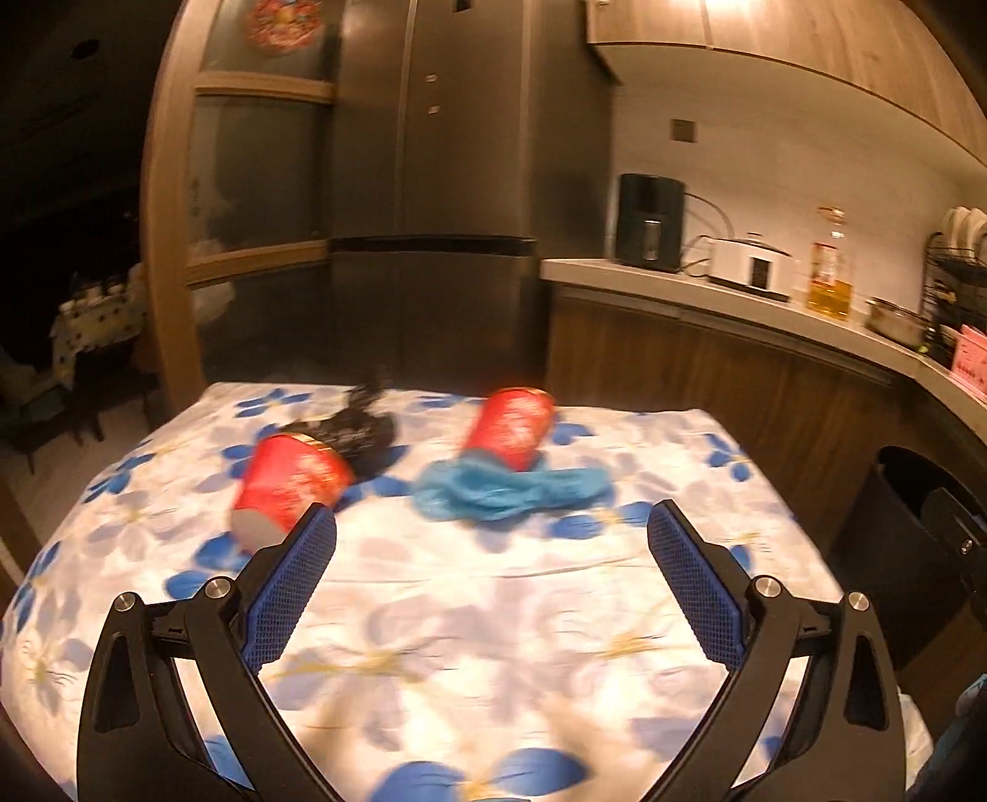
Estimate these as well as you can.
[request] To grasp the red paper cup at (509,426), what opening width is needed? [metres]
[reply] 0.059 metres
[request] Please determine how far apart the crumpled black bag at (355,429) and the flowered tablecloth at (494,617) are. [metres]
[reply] 0.195 metres
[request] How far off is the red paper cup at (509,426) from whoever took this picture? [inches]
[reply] 11.7 inches
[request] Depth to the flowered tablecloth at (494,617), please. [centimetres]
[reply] 20.0 centimetres
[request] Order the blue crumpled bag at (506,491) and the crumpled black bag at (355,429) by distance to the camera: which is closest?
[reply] the blue crumpled bag
